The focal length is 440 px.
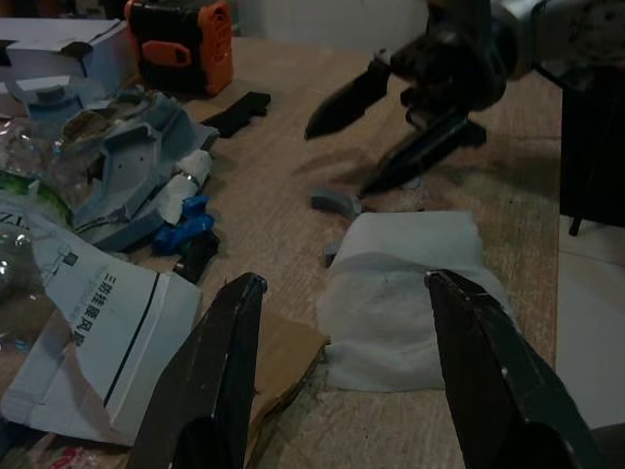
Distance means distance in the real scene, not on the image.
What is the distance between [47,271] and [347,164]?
0.221 metres

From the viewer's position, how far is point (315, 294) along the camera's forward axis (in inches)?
9.55

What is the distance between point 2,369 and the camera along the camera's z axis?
20.4 centimetres

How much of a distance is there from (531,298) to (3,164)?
30.3 centimetres

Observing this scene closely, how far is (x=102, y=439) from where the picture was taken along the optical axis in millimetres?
178

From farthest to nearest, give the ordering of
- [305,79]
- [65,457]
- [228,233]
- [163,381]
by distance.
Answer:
1. [305,79]
2. [228,233]
3. [65,457]
4. [163,381]

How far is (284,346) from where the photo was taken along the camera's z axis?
212 millimetres

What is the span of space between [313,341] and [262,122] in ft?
0.811

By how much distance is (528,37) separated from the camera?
286mm

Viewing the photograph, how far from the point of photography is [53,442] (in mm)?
181

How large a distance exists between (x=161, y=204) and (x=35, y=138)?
0.086 m

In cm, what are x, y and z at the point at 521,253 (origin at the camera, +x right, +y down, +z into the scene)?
(12.7, 1.1, 26.8)

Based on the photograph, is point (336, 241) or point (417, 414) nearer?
point (417, 414)

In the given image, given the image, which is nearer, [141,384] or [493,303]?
[493,303]

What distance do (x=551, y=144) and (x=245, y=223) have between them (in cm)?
26.4

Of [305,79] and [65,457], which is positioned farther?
[305,79]

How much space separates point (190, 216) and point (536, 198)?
0.781 feet

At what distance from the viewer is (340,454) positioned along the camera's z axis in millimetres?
179

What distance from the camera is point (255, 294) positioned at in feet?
0.334

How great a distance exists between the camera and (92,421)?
18.1 centimetres

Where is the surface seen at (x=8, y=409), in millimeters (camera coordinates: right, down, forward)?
(-122, 70, 178)

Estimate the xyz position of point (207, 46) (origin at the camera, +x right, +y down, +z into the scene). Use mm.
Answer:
(-98, -176, 411)

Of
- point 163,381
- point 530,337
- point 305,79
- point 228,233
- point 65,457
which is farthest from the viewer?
point 305,79
